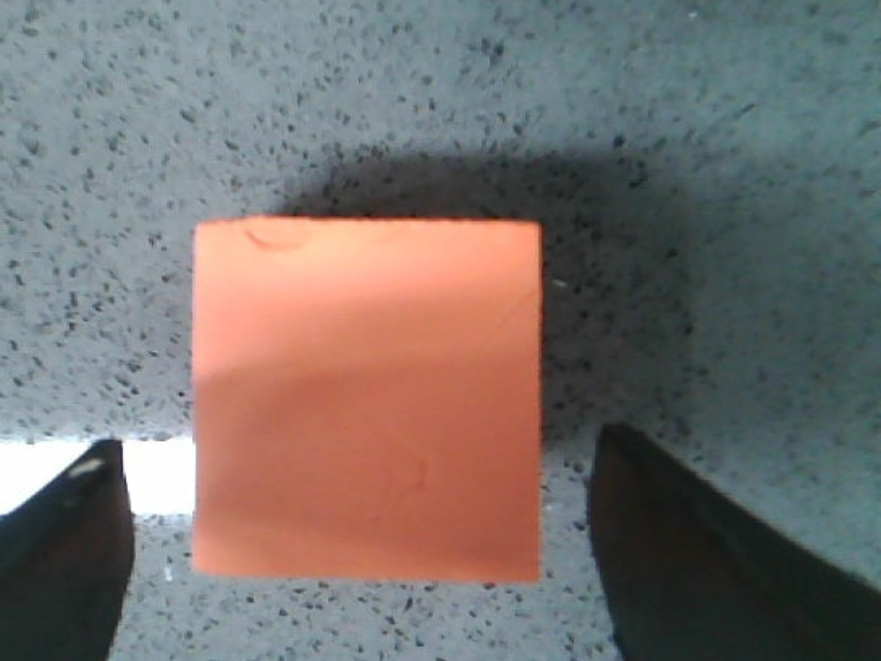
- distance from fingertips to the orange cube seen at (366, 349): 2.1 cm
